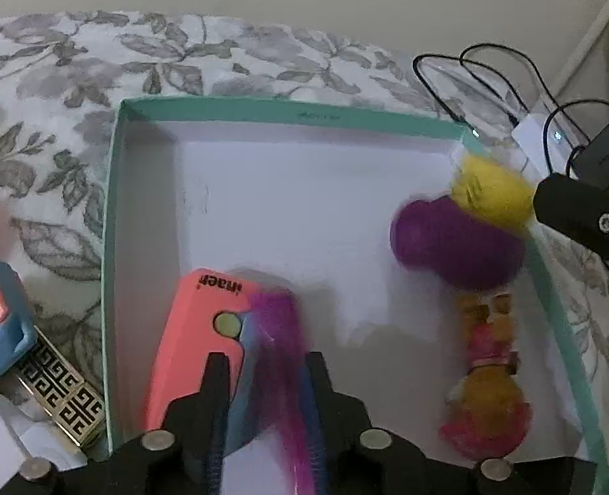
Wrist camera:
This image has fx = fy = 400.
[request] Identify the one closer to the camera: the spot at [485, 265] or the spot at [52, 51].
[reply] Looks like the spot at [485, 265].
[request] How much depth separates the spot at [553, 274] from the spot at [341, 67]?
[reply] I'd say 6 cm.
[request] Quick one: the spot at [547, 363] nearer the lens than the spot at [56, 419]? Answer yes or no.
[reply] no
